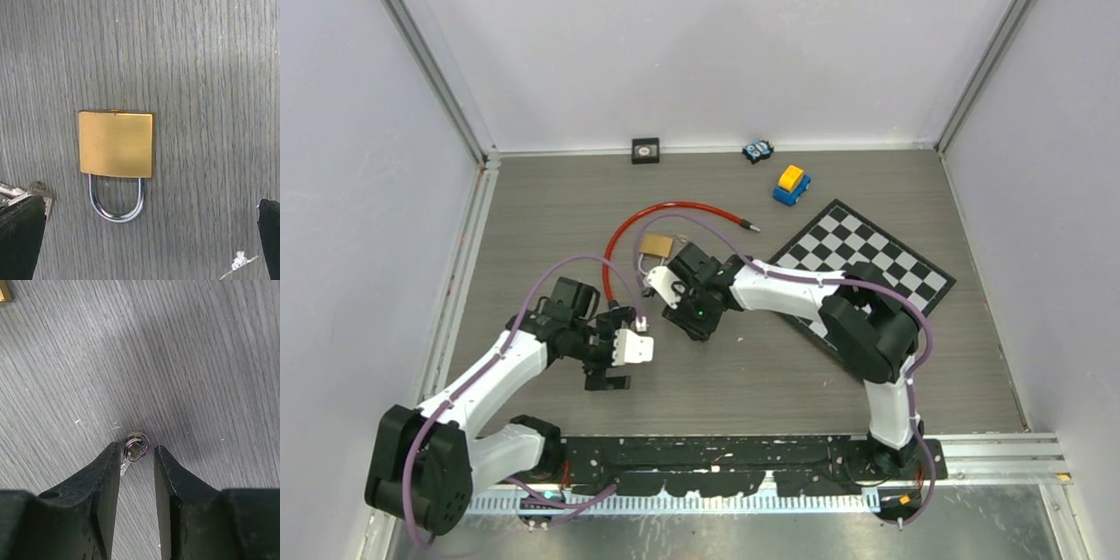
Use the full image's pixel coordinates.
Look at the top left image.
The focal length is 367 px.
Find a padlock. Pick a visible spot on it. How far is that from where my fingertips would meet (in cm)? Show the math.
Where the fingertips would meet: at (149, 205), depth ≈ 14.9 cm
Padlock: at (116, 145), depth ≈ 17.5 cm
Forward = object depth - fingertip depth = 17.5 - 14.9 = 2.6 cm
Right of the fingertips ≈ -1.6 cm
Down from the fingertips ≈ -2.5 cm
Total distance = √(forward² + right² + down²) = √(2.6² + (-1.6)² + (-2.5)²) = 3.9 cm
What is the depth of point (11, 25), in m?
0.184
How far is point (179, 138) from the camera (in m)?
0.180
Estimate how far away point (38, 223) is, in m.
0.143
